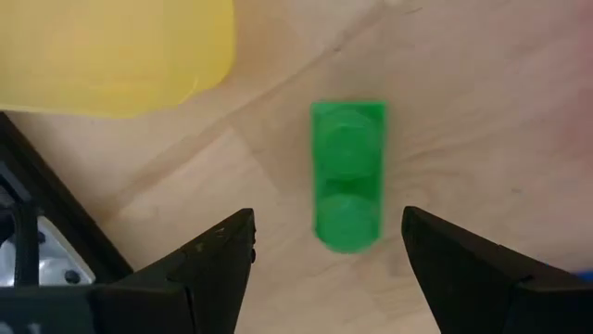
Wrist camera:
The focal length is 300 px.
- the green block long side: 62 millimeters
- the green block grip opening: 28 millimeters
- camera-to-green block distance: 114 millimeters
